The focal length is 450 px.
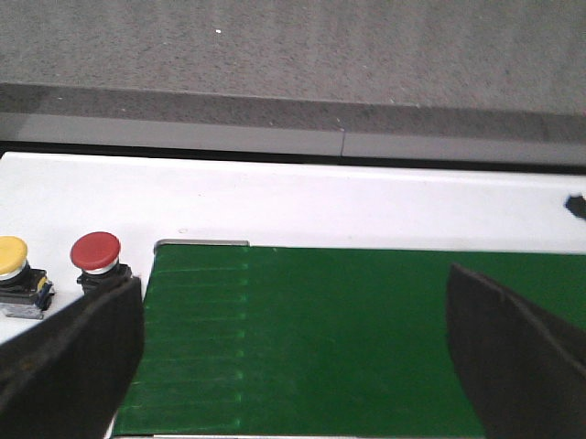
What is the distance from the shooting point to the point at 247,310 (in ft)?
1.125

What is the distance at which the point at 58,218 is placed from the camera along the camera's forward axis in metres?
0.483

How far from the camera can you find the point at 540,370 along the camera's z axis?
7.8 centimetres

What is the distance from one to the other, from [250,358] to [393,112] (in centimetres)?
32.2

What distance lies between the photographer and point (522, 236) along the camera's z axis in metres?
0.505

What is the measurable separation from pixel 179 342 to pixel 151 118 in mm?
293

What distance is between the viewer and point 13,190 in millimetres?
507

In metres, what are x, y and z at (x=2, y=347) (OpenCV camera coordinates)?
(-0.047, 0.024, 0.073)

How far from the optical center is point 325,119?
20.48 inches

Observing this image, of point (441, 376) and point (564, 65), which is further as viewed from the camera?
point (564, 65)

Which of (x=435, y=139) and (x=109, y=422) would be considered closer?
(x=109, y=422)

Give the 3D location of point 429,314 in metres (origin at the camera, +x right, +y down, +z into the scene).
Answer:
(0.105, 0.089, 0.349)

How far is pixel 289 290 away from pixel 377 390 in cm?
9.8

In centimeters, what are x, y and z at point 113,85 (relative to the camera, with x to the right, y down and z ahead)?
(-19.8, -12.5, 49.5)

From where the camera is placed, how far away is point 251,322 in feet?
1.103

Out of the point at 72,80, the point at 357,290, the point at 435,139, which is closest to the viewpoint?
the point at 357,290

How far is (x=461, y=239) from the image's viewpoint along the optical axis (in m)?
0.497

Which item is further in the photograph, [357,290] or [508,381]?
[357,290]

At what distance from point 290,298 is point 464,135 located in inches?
12.44

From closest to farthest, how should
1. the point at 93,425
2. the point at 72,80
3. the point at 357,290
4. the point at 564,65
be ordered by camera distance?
the point at 93,425 → the point at 357,290 → the point at 72,80 → the point at 564,65

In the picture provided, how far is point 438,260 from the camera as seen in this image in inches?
15.22

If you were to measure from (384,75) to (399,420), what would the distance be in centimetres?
39.0

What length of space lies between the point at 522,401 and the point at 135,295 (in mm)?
81
